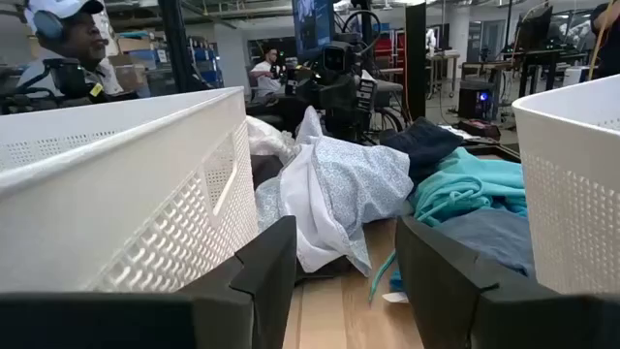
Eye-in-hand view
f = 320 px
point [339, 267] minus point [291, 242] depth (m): 0.290
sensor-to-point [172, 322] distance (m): 0.035
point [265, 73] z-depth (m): 3.712
